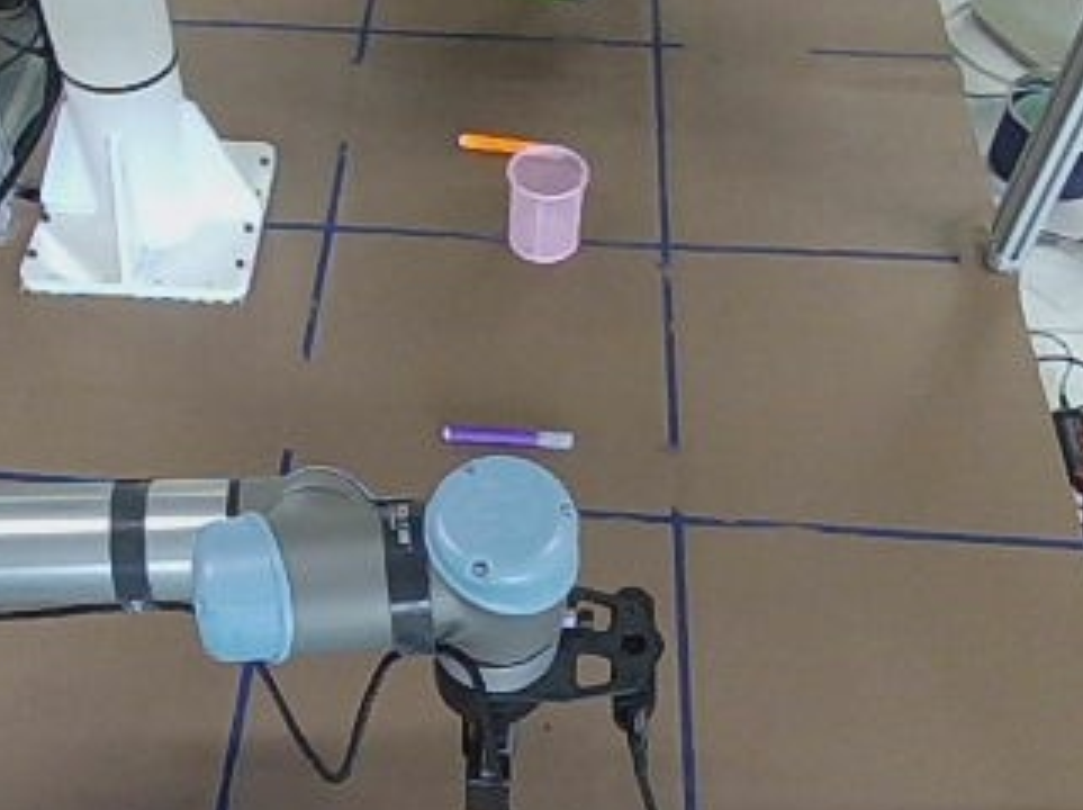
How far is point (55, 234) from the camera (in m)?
1.457
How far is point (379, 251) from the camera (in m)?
1.462
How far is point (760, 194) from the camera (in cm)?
152.1
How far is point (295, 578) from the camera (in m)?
0.611
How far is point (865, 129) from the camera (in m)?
1.599
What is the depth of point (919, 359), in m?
1.367
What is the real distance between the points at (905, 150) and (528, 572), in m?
1.232
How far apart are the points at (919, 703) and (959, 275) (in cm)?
58.1
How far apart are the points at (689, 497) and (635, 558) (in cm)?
9.6
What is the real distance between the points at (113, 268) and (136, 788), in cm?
63.3
